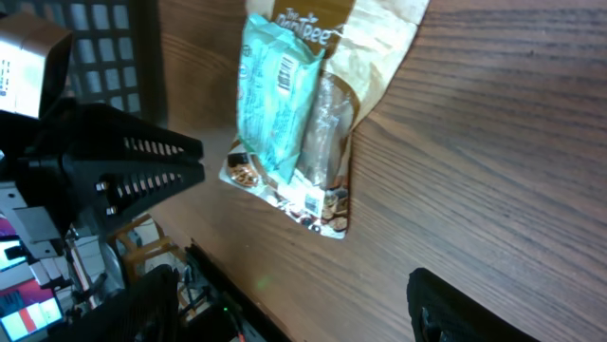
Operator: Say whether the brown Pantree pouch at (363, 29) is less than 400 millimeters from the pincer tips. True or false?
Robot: true
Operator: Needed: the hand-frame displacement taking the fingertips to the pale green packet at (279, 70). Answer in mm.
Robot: 17 millimeters left, 43 millimeters up and 170 millimeters forward to reach the pale green packet at (279, 70).
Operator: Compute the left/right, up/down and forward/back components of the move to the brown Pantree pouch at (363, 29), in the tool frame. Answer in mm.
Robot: The hand-frame displacement from the fingertips to the brown Pantree pouch at (363, 29) is 42 millimeters right, 71 millimeters up and 161 millimeters forward.
